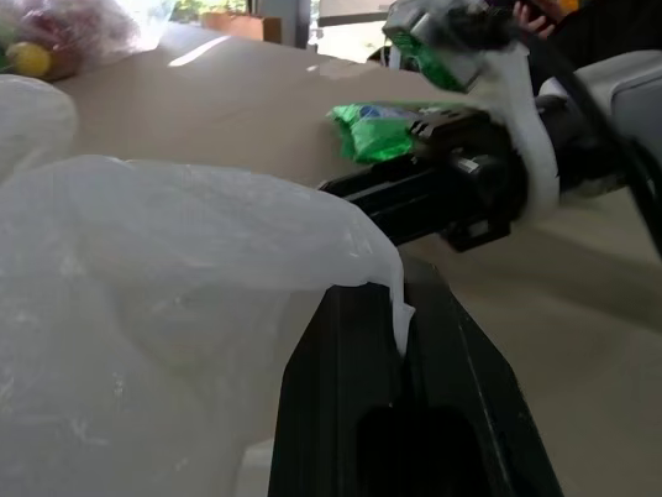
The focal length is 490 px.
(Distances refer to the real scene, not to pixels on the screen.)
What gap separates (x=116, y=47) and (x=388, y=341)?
21.55 inches

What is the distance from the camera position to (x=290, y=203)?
0.089 metres

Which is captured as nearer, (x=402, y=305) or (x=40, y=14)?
(x=402, y=305)

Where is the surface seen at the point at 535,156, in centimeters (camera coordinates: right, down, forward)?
(7.8, -3.5, 18.5)

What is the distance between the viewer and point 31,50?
0.408 m

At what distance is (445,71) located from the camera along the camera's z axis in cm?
18.7

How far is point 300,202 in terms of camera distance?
89mm

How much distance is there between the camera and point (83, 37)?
46.4cm

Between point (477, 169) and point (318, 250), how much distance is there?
0.108 meters

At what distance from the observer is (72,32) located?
0.452 m

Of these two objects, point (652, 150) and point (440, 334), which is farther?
point (652, 150)

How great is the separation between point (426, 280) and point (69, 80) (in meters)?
0.486

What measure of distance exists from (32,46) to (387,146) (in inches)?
12.84

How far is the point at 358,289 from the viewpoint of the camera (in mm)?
79

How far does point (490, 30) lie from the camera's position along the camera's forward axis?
171 mm

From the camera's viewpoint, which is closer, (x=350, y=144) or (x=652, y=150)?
(x=652, y=150)

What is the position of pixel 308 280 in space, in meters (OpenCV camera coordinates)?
(-0.004, 0.006, 0.086)
